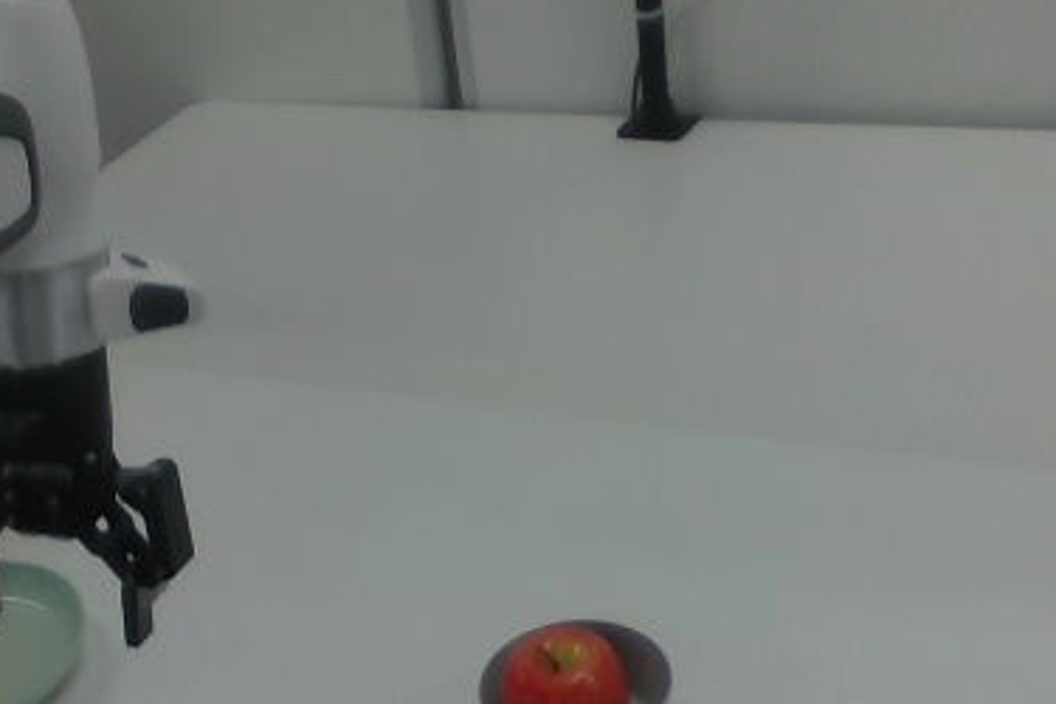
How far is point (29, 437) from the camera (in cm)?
85.1
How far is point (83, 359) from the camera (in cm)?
86.6
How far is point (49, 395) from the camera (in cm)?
84.6
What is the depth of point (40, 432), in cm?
85.1
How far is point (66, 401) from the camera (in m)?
0.85
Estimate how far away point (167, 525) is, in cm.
88.3
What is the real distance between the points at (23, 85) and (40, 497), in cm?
21.6
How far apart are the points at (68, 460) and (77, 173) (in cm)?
15.1
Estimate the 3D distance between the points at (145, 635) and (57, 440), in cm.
12.3
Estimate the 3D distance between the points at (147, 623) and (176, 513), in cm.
6.4
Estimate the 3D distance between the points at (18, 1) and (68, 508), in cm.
25.6
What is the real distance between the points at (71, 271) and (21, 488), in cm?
13.2
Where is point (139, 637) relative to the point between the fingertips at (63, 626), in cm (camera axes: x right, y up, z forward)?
4.5, -0.4, -2.1
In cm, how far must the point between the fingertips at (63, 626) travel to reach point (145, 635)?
5.4
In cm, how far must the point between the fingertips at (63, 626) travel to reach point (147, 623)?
5.7
